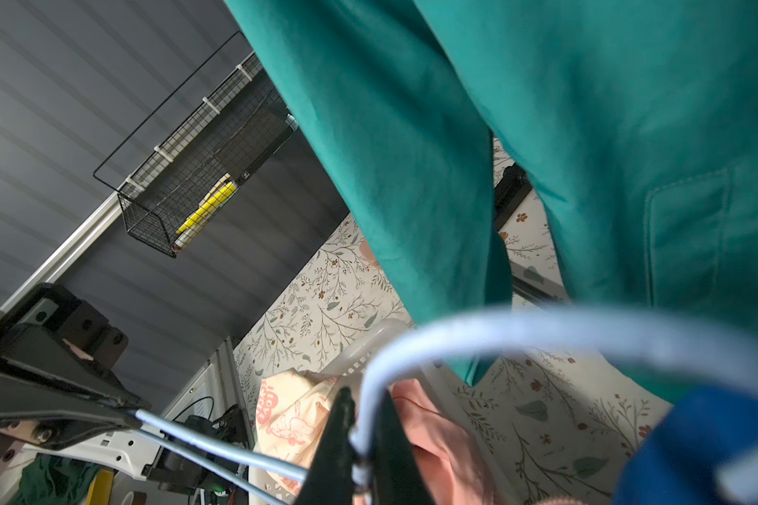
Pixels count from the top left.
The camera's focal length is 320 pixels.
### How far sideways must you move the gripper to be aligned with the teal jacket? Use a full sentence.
Seen from the wrist camera, the teal jacket is offset from the fingertips by 8.3 centimeters to the right.

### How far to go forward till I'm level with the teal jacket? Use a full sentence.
The axial distance from the jaws to the teal jacket is 4.4 centimeters.

